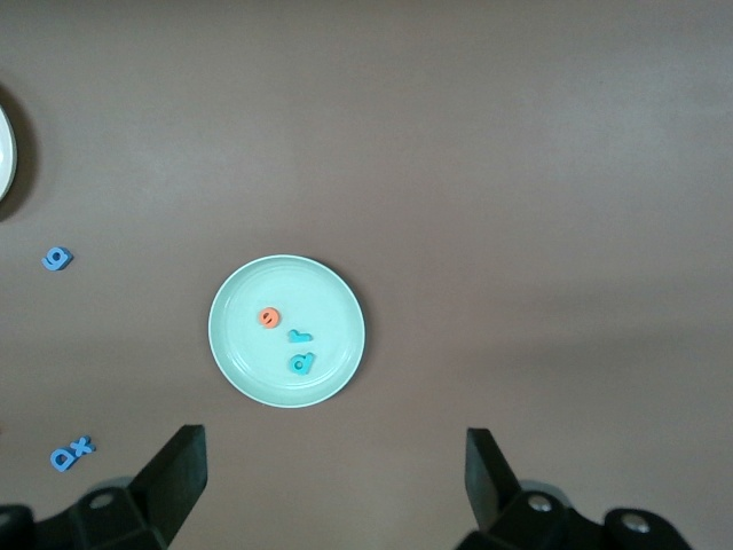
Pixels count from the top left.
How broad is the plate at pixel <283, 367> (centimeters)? The plate at pixel <283, 367>: about 19.8 cm.
